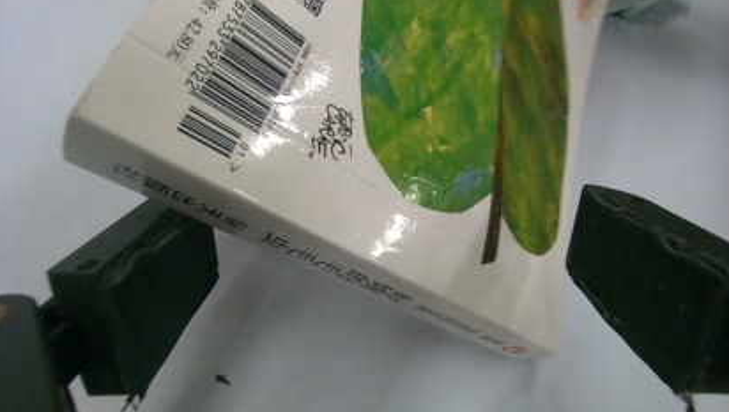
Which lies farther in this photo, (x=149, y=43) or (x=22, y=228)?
(x=22, y=228)

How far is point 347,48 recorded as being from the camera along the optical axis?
0.082 metres

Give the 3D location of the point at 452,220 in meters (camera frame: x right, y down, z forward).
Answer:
(0.021, 0.003, 0.092)

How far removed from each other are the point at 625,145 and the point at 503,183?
128 mm

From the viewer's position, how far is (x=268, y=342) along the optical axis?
0.111 meters

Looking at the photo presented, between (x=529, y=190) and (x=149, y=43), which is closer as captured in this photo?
(x=149, y=43)

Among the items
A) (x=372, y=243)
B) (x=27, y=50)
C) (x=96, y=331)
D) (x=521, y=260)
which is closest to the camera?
(x=96, y=331)

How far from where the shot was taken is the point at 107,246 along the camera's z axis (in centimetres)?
6.2

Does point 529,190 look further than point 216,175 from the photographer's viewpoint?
Yes

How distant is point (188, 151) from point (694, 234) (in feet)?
0.278

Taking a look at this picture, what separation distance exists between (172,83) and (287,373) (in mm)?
82

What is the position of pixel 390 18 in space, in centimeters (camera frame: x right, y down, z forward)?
(0.6, -4.4, 8.9)

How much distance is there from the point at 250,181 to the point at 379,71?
3.9cm

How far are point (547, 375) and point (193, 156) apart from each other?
12.4 cm

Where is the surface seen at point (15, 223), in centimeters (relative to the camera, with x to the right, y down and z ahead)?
(-10.2, 0.5, 11.2)

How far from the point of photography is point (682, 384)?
0.206ft

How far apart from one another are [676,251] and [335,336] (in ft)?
0.285

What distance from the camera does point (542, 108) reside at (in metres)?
0.119

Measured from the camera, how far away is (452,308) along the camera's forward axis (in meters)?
0.090

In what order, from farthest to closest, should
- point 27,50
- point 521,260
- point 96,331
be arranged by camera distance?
point 27,50
point 521,260
point 96,331

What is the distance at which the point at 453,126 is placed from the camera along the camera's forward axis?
9.4 centimetres

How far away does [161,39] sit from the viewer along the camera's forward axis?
64 millimetres

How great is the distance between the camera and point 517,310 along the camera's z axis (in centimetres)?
9.9
